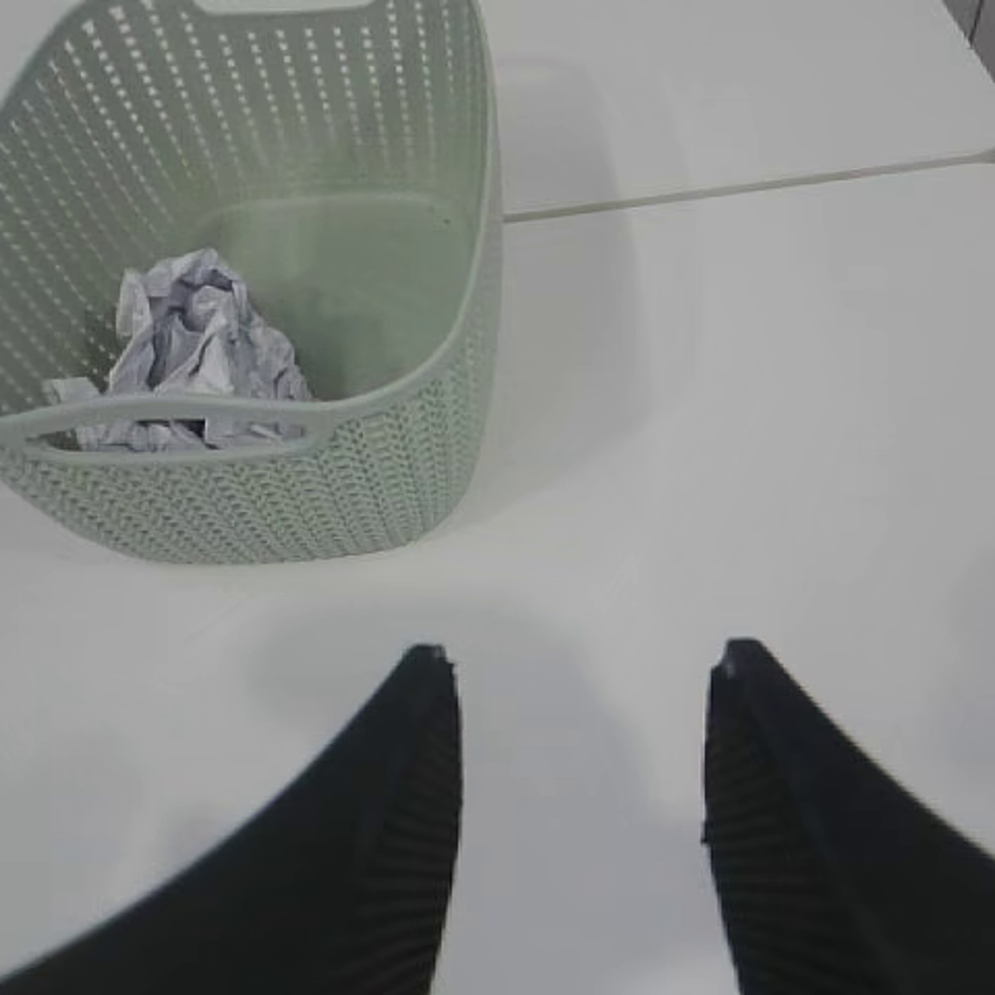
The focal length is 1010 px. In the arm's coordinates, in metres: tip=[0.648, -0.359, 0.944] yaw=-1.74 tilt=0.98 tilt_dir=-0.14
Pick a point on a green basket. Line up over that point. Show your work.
Green basket: pixel (334, 488)
Going straight down, the gripper lands at: (597, 898)
Error right in the picture ≈ -0.068 m
Error up in the picture ≈ 0.097 m
Picture right, in the arm's axes = (cos(yaw), sin(yaw)) = (cos(-1.74), sin(-1.74)) = (-0.168, -0.986)
Picture up, in the arm's axes = (-sin(yaw), cos(yaw)) = (0.986, -0.168)
Move = error right × picture right + error up × picture up = -0.068 × (-0.168, -0.986) + 0.097 × (0.986, -0.168) = (0.107, 0.051) m
New position = tip + move = (0.648, -0.359) + (0.107, 0.051) = (0.755, -0.308) m
Distance to move = √(0.107² + 0.051²) = 0.119 m
Already lined up (within 0.02 m)? 0.119 ≥ 0.02, so no
